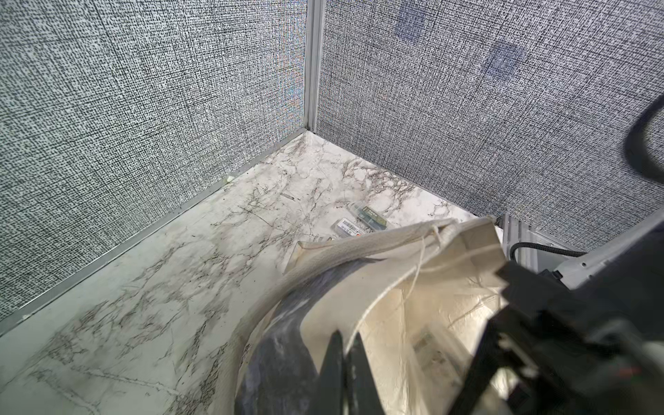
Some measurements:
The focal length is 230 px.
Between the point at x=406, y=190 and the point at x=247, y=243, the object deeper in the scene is the point at x=406, y=190.
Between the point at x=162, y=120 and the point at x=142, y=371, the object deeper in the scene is the point at x=162, y=120.
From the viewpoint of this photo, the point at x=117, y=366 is 33.9 centimeters away.
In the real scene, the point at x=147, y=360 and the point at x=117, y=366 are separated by 3.7 centimeters, point to point.
